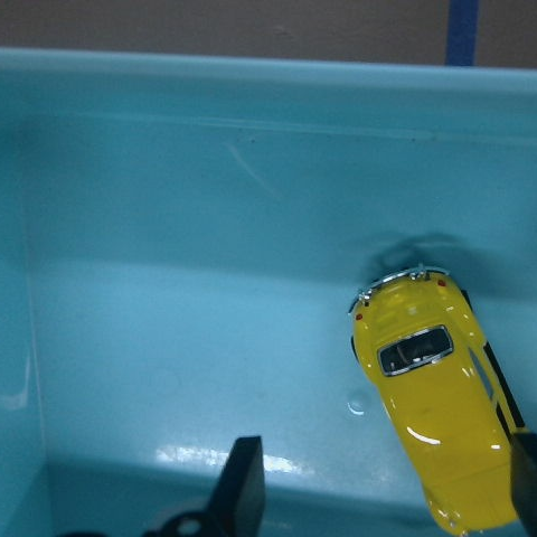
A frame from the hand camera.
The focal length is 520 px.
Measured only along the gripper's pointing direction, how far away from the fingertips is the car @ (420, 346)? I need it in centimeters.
~1.6 cm

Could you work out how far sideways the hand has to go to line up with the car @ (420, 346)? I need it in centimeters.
1.3 cm right

